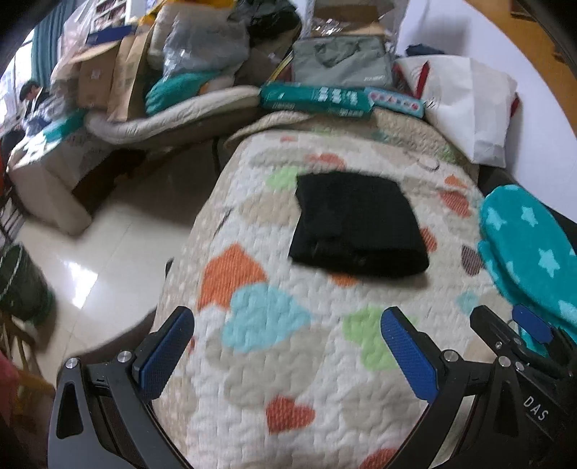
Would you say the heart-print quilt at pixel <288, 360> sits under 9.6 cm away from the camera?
No
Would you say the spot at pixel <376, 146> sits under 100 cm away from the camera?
Yes
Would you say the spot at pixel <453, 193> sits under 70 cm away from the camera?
Yes
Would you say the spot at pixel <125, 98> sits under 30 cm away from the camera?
No
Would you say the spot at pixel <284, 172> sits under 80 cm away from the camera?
Yes
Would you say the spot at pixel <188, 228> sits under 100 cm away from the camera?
Yes
